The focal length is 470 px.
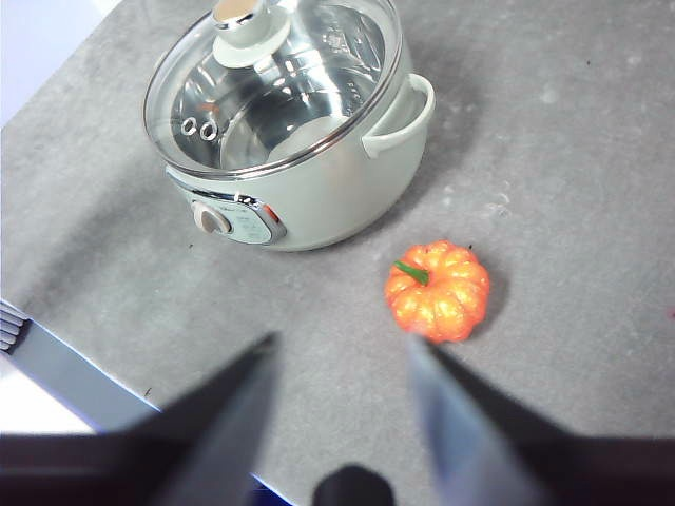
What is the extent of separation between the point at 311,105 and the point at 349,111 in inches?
1.94

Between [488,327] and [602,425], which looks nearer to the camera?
[602,425]

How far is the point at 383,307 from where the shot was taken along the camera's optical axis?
42.5 centimetres

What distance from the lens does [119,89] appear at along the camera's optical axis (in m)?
0.72

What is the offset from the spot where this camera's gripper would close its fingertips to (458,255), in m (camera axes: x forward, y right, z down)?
(0.234, 0.087, -0.023)

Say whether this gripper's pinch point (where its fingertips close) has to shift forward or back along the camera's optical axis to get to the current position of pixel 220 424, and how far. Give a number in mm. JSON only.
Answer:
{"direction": "back", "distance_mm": 48}

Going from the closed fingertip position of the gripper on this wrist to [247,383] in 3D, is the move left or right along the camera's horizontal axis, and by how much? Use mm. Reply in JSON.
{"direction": "left", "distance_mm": 20}

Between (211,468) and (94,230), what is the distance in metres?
0.58

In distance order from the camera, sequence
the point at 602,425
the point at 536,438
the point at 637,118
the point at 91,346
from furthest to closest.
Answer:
the point at 91,346 → the point at 637,118 → the point at 602,425 → the point at 536,438

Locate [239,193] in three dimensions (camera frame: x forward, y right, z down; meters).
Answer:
(0.376, -0.084, -0.046)

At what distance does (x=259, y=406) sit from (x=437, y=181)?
15.47 inches

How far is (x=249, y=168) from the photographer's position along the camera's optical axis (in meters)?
0.36

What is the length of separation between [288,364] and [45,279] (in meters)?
0.34

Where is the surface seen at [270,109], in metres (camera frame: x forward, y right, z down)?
(0.544, -0.086, -0.163)

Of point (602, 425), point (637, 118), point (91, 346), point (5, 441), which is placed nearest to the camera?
point (5, 441)

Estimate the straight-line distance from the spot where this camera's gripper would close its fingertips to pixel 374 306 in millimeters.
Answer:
296

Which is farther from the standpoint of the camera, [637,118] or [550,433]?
[637,118]

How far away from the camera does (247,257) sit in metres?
0.50

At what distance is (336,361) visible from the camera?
413mm

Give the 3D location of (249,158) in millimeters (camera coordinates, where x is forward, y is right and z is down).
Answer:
(529, -107, -103)

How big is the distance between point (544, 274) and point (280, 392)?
24.6cm

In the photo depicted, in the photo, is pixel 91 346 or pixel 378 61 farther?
pixel 91 346

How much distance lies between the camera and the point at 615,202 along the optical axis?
40.8 centimetres

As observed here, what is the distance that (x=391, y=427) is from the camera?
373 millimetres

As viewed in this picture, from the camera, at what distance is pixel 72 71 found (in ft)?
2.60

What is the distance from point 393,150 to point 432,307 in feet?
0.44

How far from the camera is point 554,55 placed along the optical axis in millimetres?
506
